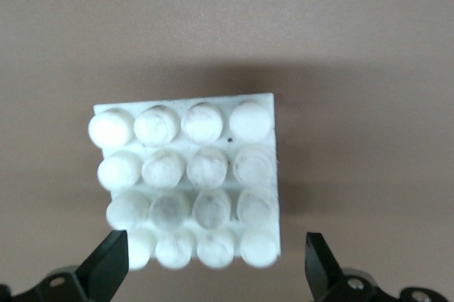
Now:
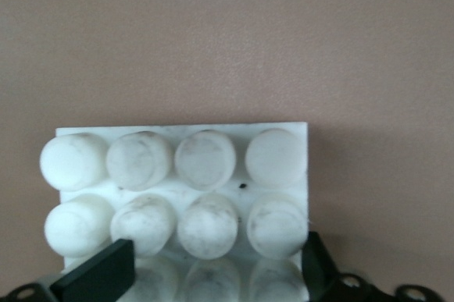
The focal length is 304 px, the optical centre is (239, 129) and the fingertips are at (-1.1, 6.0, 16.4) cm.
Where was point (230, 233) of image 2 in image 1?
[221, 172]
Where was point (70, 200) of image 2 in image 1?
[112, 155]
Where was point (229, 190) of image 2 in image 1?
[220, 143]
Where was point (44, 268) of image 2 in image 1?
[100, 198]
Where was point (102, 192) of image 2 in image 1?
[133, 149]
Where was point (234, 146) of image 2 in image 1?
[221, 114]
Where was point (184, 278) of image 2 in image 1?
[194, 202]
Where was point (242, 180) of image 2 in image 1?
[229, 136]
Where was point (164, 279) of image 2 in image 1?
[180, 204]
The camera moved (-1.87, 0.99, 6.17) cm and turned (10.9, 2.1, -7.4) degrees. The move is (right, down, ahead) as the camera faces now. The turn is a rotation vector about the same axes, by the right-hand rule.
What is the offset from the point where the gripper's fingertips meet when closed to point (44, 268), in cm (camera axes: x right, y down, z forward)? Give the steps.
Match in image 1: (100, 198)
Lens distortion: small
Without the rotation = (100, 198) rotated by (-10.9, -2.1, 7.4) degrees = (65, 243)
Parallax in y = 243 - 268 = -25 px
Pixels from centre = 243 - 129 = 114 px
Depth = (focal length · move down - pixels from centre · move ahead) / parallax = (304 · 0.99 - 114 · 6.17) / (-25) = (300.96 - 703.38) / (-25) = -402.42 / (-25) = 16.1 cm
Right of the camera ≈ -10.5 cm
Down from the camera ≈ 7.5 cm
Offset = (right, down, depth) - fingertips = (-10.5, 7.5, 16.1) - (-1.1, 6.0, 16.4) = (-9.4, 1.5, -0.3) cm
If I closed now, would that point be between the fingertips? no
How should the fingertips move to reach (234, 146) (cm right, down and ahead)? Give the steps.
Match in image 1: (221, 114)
Lens distortion: small
Without the rotation = (221, 114) rotated by (-10.9, -2.1, 7.4) degrees = (208, 169)
Parallax in x = 208 - 234 = -26 px
Pixels from centre = 208 - 239 = -31 px
Depth = (focal length · move right - pixels from centre · move ahead) / parallax = (304 · (-1.87) - (-31) · 6.17) / (-26) = (-568.48 - (-191.27)) / (-26) = -377.21 / (-26) = 14.5 cm
Right of the camera = (x - centre x) · depth / focal length = (234 - 239) · 14.5 / 304 = -0.2 cm
Down from the camera = (y - centre y) · depth / focal length = (146 - 129) · 14.5 / 304 = 0.8 cm
Offset = (right, down, depth) - fingertips = (-0.2, 0.8, 14.5) - (-1.1, 6.0, 16.4) = (0.9, -5.2, -1.9) cm
If I closed now, would that point be between the fingertips? no
